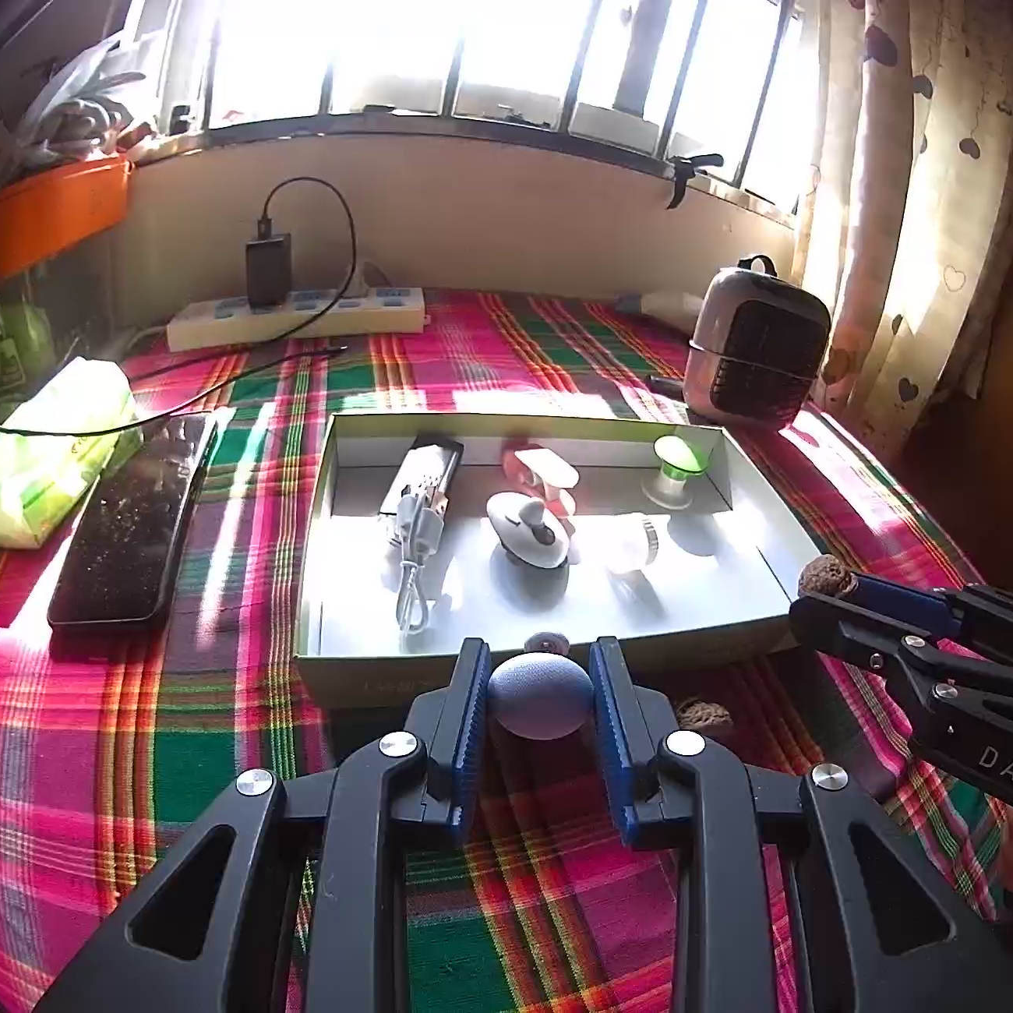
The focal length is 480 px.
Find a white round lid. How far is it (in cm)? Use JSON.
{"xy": [528, 534], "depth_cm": 21.3}
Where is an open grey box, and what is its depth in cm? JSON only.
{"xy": [353, 680], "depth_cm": 14.5}
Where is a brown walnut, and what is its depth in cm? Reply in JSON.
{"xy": [824, 575], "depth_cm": 14.9}
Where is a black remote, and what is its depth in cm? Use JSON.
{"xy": [423, 476], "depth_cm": 22.5}
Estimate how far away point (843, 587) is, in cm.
14.6
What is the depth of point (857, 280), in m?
0.412
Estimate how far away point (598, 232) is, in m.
0.522
